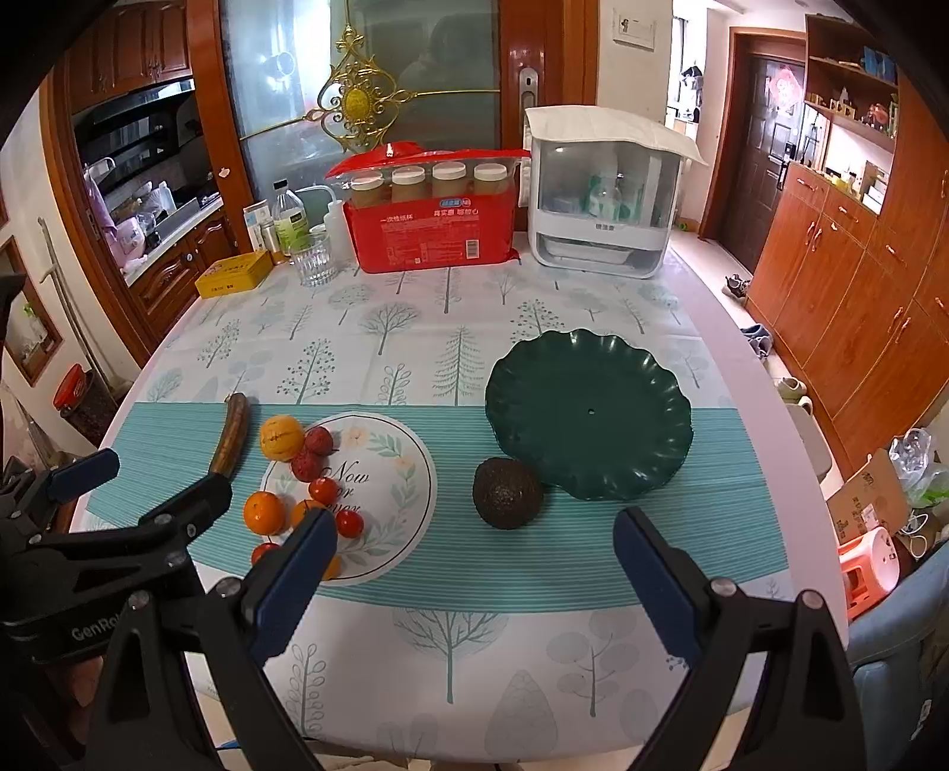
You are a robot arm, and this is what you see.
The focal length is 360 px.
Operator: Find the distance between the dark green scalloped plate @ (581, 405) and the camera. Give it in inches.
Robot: Maybe 15.9 in.
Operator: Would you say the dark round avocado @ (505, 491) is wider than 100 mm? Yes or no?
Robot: No.
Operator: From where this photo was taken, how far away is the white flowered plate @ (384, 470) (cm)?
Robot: That's 36.8 cm.
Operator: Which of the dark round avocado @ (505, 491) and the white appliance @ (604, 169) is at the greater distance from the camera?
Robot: The white appliance is more distant.
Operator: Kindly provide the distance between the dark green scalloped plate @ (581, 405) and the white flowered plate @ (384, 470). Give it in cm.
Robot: About 23.0 cm, straight-line.
